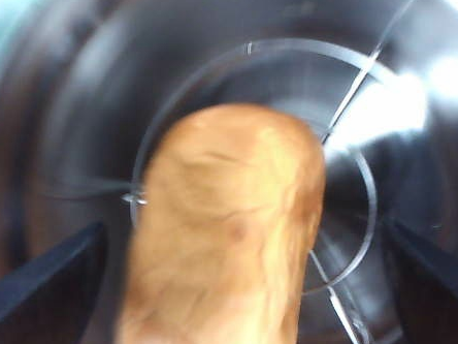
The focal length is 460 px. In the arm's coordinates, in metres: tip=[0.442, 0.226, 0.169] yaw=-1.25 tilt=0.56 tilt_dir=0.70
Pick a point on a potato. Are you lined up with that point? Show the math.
Potato: at (226, 240)
Spot straight below the gripper: (247, 236)
Gap right in the picture ≈ -0.003 m
Gap up in the picture ≈ 0.000 m
Picture right, in the arm's axes = (cos(yaw), sin(yaw)) = (cos(-1.25), sin(-1.25)) = (0.315, -0.949)
Picture up, in the arm's axes = (-sin(yaw), cos(yaw)) = (0.949, 0.315)
Move = gap right × picture right + gap up × picture up = -0.003 × (0.315, -0.949) + 0.000 × (0.949, 0.315) = (-0.001, 0.003) m
Goal = tip + move = (0.442, 0.226) + (-0.001, 0.003) = (0.441, 0.229) m
Length of the move = √((-0.001)² + 0.003²) = 0.003 m
Lined up (within 0.02 m)? 0.003 < 0.02, so yes
